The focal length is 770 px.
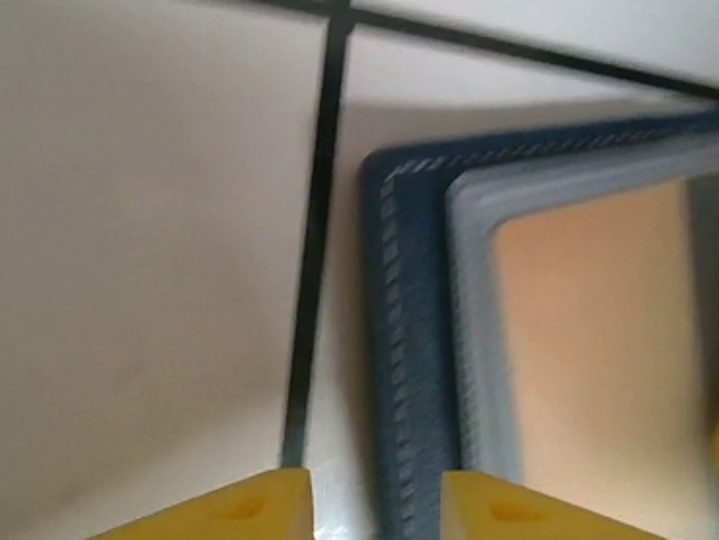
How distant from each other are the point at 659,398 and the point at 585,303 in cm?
2.4

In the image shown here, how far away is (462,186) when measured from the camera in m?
0.108

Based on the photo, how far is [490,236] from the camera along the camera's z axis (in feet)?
0.358

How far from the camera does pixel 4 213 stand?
0.093m

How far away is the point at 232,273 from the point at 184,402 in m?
0.018

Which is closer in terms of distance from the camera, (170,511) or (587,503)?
(170,511)

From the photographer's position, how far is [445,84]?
0.377 feet

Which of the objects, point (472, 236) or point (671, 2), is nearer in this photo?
point (472, 236)

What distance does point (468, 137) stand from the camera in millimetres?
117

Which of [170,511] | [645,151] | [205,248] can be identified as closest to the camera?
[170,511]

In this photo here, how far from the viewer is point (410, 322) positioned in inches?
4.33

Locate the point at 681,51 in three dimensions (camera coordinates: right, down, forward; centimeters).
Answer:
(5.7, -3.9, 13.4)

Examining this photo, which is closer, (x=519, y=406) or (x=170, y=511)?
(x=170, y=511)

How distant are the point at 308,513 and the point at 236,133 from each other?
0.161 feet

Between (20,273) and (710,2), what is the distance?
0.401 ft

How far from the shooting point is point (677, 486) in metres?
0.134

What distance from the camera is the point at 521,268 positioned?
11.3cm

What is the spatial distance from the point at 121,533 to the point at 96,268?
0.036 metres

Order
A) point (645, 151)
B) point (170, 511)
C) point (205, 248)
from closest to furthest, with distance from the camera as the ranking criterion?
point (170, 511)
point (205, 248)
point (645, 151)

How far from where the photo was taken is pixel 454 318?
0.112 meters

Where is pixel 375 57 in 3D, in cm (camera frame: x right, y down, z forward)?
(0.2, -3.1, 11.0)

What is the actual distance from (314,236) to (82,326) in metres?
0.033

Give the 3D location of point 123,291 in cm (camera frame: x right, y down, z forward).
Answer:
(-3.0, 0.3, 10.0)
